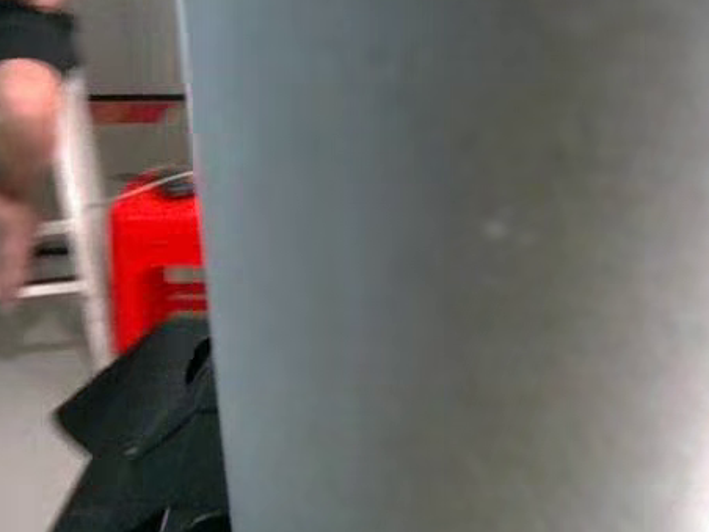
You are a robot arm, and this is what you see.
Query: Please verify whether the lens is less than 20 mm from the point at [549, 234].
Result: no
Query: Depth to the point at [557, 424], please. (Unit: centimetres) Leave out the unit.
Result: 5.2
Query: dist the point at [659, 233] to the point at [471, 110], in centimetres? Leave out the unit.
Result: 1.6
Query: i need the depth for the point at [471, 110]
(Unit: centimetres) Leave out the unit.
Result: 4.3
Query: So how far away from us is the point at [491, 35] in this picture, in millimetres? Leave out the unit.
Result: 41
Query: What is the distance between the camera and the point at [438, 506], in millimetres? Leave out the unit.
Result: 56
